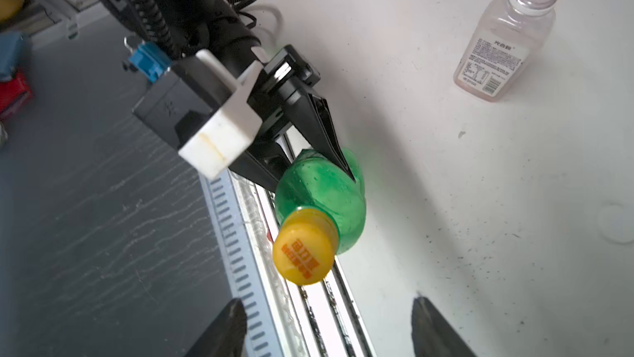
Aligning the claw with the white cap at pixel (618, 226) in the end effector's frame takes 33.1 cm right and 12.5 cm down.
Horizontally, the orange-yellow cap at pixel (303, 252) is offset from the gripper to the left.
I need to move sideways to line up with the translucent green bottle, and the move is 0.6 cm left.
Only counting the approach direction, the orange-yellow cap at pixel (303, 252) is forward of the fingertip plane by 3.1 cm.
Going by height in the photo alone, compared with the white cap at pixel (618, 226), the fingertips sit lower.
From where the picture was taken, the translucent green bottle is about 16.7 cm away.
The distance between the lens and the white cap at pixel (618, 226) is 32.0 cm.
